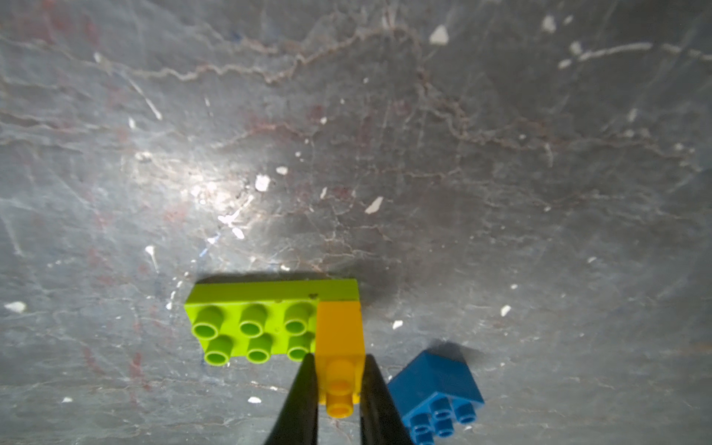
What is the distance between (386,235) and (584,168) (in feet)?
0.22

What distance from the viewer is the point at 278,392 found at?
14.4 cm

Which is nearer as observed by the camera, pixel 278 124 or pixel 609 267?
pixel 278 124

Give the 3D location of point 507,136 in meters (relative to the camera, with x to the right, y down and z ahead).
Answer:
(0.049, -0.024, 0.074)

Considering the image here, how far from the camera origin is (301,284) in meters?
0.10

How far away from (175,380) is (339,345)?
0.11m

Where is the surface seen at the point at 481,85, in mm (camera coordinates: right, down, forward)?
(37, -34, 67)

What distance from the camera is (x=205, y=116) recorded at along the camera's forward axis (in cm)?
6.7

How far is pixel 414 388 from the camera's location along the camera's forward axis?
127 millimetres

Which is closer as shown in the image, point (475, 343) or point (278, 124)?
point (278, 124)

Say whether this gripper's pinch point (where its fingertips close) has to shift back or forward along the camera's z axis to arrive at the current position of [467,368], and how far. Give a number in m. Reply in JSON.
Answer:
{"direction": "forward", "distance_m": 0.041}

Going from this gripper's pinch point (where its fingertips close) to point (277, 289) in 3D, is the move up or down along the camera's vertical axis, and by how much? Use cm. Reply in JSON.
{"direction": "up", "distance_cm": 2.7}

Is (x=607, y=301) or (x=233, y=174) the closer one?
(x=233, y=174)

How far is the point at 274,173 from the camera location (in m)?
0.08

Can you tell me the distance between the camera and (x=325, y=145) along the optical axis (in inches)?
2.86

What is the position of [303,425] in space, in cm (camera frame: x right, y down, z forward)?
(-1.0, 4.7, 6.2)

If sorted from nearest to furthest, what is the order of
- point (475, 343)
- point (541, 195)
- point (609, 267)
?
1. point (541, 195)
2. point (609, 267)
3. point (475, 343)

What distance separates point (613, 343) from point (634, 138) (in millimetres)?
121

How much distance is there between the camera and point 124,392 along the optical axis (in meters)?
0.14

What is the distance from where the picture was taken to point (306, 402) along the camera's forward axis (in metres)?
0.07

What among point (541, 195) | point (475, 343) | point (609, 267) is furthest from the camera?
point (475, 343)

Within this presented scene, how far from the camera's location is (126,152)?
7.1 cm

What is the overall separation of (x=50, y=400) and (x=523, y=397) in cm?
28.0

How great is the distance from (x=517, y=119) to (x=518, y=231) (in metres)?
0.04

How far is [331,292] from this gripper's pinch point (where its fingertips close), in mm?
26

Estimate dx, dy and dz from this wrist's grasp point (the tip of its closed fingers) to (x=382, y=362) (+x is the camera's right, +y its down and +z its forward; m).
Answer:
(0.020, 0.019, 0.039)

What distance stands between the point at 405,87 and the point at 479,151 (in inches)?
1.18
